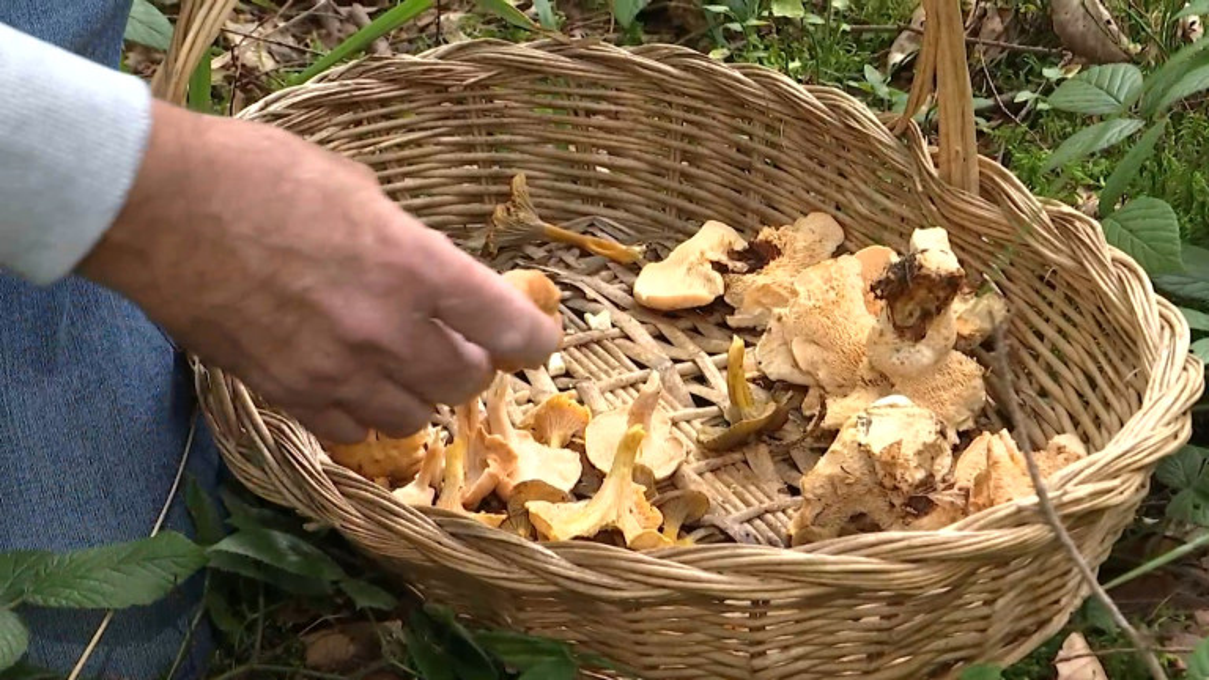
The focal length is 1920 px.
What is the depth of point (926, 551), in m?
0.698
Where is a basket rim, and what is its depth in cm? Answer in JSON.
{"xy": [831, 558], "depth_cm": 69.9}
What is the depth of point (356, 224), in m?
0.603
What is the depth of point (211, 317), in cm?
61.3
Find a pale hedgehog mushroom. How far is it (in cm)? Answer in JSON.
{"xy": [872, 471], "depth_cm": 78.1}
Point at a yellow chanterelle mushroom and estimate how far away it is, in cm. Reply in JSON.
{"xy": [606, 506], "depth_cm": 80.2}
